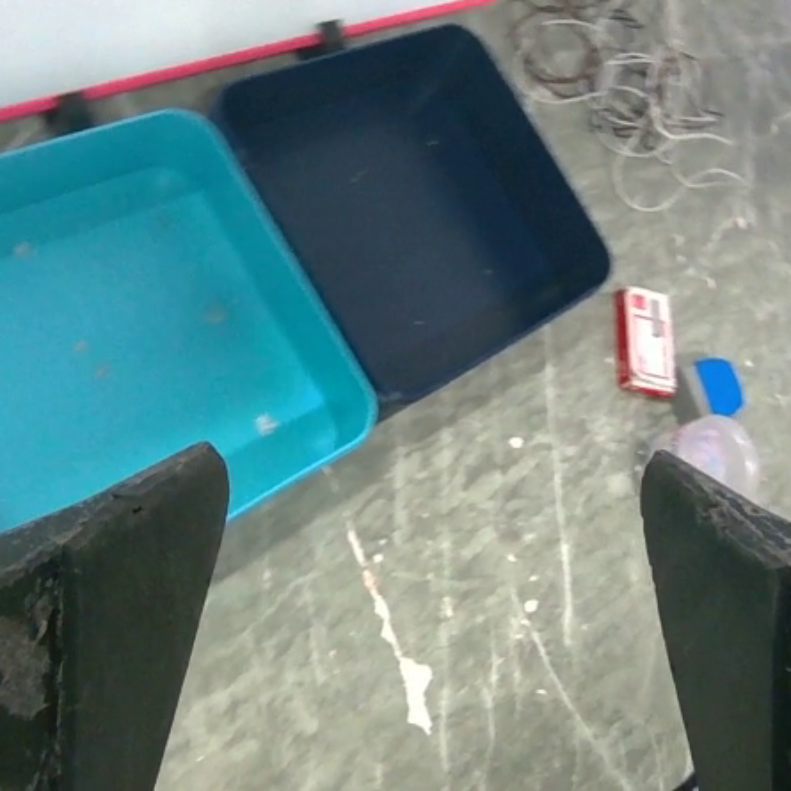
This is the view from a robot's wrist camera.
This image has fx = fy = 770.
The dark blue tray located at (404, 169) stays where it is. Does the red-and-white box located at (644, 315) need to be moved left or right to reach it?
Left

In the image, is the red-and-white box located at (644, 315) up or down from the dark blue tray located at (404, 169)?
Down

